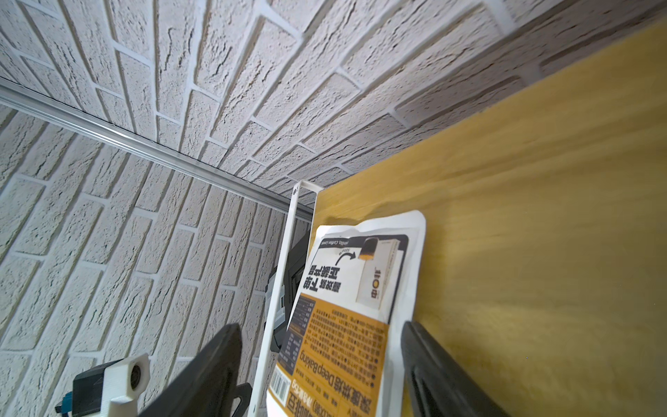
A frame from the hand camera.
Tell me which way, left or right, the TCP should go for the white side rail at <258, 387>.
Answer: Hmm, left.
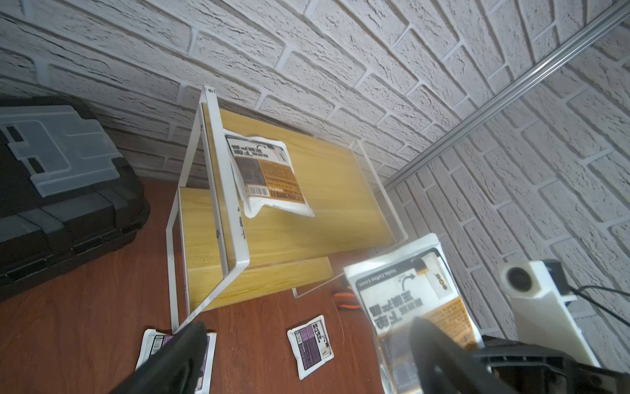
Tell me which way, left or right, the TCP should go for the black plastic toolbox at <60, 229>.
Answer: Hmm, left.
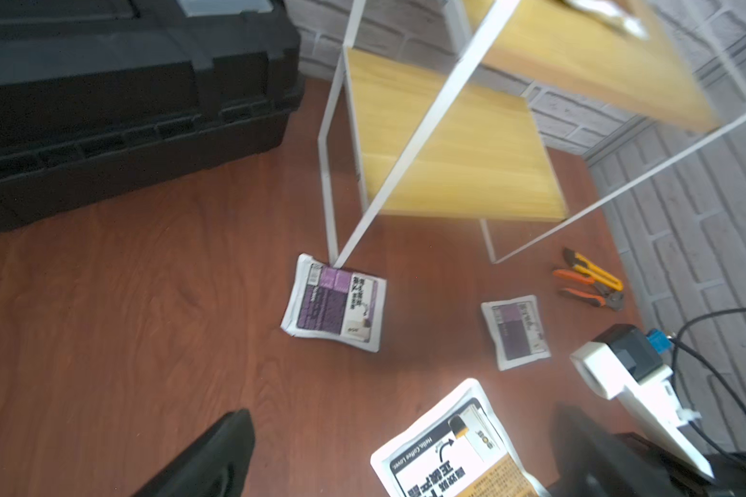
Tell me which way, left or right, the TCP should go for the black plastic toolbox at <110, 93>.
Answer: Hmm, left.
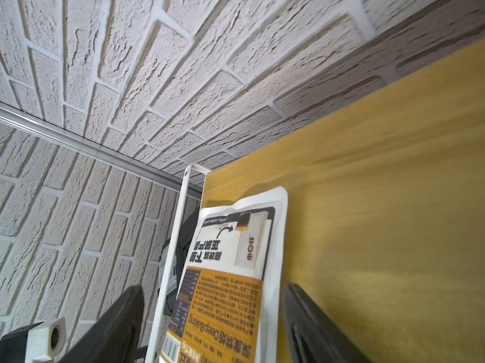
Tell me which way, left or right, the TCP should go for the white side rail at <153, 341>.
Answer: Hmm, left.
